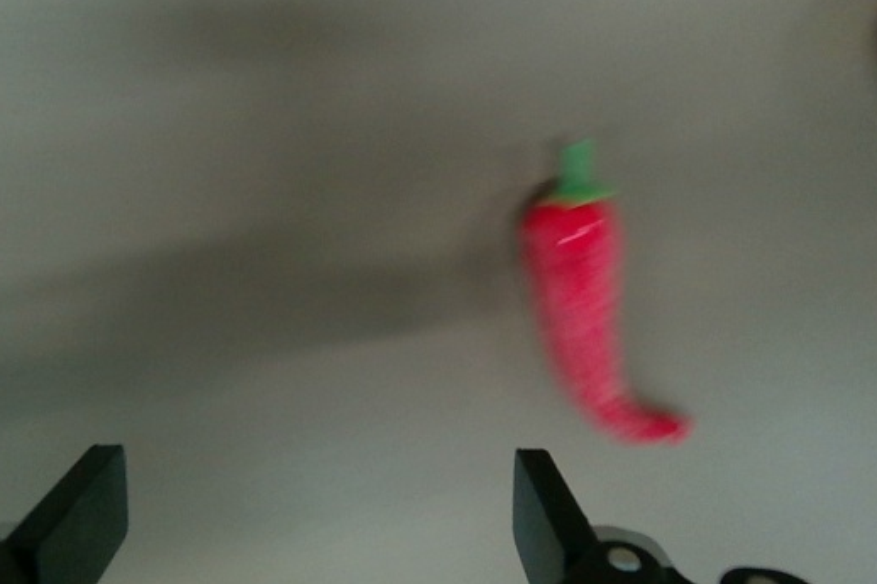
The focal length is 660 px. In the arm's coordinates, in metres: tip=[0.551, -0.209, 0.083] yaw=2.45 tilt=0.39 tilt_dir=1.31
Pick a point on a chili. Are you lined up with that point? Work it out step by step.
Chili: at (590, 308)
Where the gripper would land: (294, 276)
Gap right in the image ≈ 0.110 m
Gap up in the image ≈ -0.013 m
Image right, in the arm's axes = (cos(yaw), sin(yaw)) = (cos(2.45), sin(2.45)) = (-0.770, 0.638)
Image up, in the arm's axes = (-sin(yaw), cos(yaw)) = (-0.638, -0.770)
Move = gap right × image right + gap up × image up = 0.110 × (-0.770, 0.638) + (-0.013) × (-0.638, -0.770) = (-0.076, 0.080) m
Goal = tip + move = (0.551, -0.209) + (-0.076, 0.080) = (0.475, -0.129) m
Length of the move = √((-0.076)² + 0.080²) = 0.110 m
Lined up (within 0.02 m)? 0.110 ≥ 0.02, so no
